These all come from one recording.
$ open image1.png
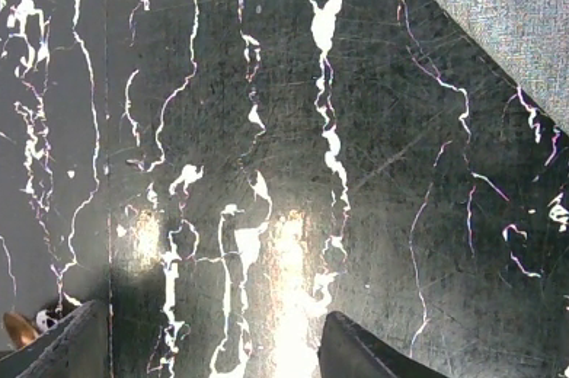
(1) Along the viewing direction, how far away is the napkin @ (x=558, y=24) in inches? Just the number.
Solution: 7.9
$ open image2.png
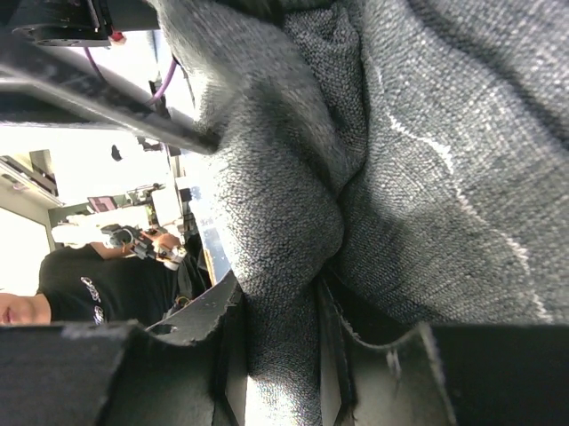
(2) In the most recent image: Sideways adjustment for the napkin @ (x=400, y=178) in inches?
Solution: right: 1.2
